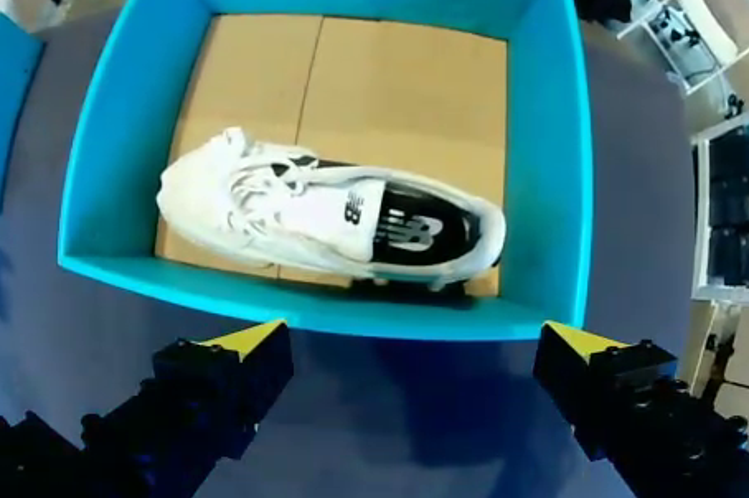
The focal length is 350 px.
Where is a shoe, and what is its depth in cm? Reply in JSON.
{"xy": [258, 203], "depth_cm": 22.5}
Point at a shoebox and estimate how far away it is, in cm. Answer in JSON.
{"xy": [438, 71], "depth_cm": 34.8}
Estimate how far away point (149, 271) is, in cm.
20.1
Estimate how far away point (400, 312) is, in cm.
21.3
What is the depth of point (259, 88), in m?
0.321
